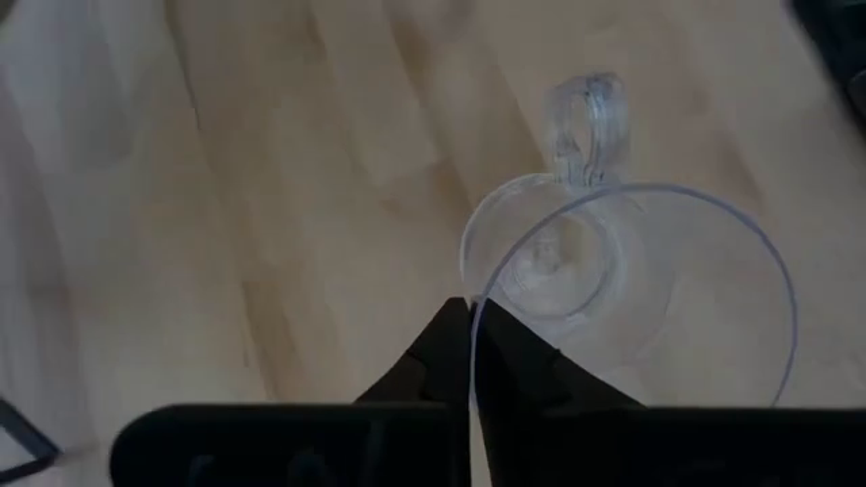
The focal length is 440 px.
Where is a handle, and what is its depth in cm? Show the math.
Pixel: (587, 100)
Edge pixels: (551, 133), (627, 128)
Size in pixels = √((627 − 551)² + (133 − 128)²) = 76 px
Actual size ≈ 4.0 cm
Depth = focal length × actual size ÷ size in pixels = 440 × 4.0 ÷ 76 = 23.2 cm
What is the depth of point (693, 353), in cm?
21.3
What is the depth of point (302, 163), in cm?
25.9
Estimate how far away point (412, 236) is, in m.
0.24
